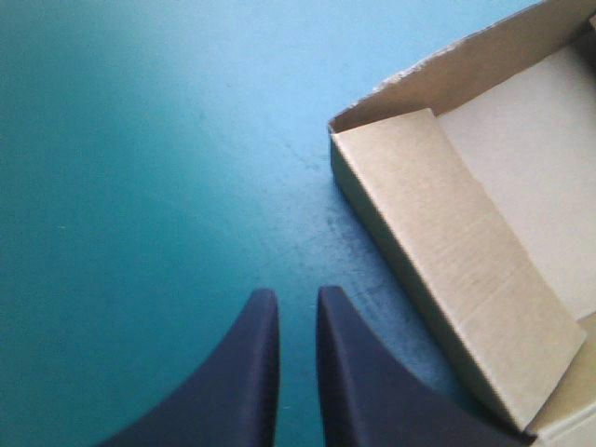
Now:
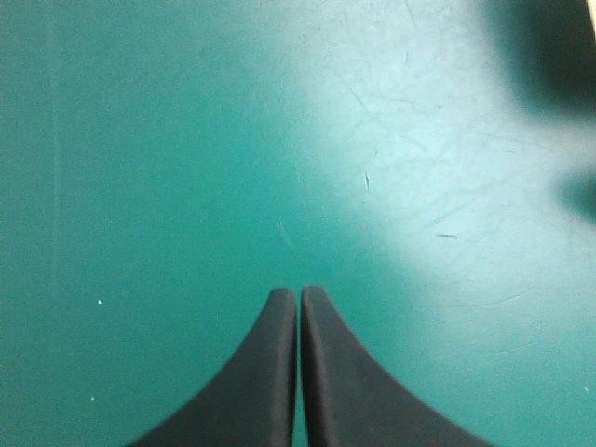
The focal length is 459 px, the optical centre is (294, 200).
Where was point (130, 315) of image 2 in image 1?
out of view
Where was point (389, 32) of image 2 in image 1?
out of view
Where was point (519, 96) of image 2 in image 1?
out of view
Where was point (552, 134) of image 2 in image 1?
out of view
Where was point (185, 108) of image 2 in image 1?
out of view
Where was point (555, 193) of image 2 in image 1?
out of view
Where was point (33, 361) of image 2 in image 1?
out of view
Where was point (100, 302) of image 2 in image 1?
out of view
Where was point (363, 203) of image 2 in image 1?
out of view
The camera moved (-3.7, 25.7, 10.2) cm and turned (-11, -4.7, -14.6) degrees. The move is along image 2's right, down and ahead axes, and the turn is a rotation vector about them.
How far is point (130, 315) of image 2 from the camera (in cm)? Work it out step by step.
Match in image 1: out of view, so can't triangulate
Depth by eye: about 26.0 cm
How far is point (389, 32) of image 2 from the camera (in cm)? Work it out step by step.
Match in image 1: out of view, so can't triangulate
Depth by eye: about 24.4 cm
